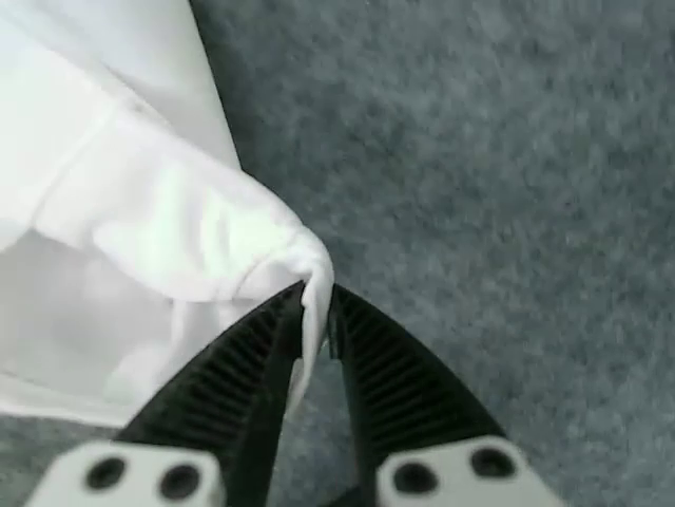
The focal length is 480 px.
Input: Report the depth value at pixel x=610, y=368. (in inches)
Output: 8.5 inches.
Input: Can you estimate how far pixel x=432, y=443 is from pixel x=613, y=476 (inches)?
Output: 8.3 inches.
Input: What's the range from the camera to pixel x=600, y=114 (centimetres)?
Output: 18.1 centimetres.
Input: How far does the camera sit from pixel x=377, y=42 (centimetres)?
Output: 16.8 centimetres.
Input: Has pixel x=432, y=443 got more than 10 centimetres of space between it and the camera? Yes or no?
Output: No.
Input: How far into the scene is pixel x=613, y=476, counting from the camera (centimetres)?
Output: 23.5 centimetres.
